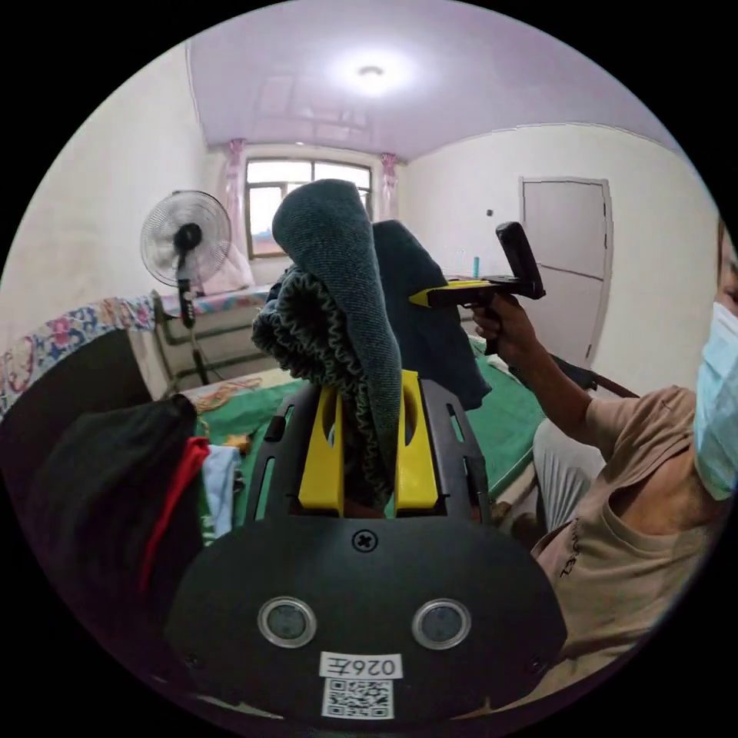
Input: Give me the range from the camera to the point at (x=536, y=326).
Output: 255.7 centimeters
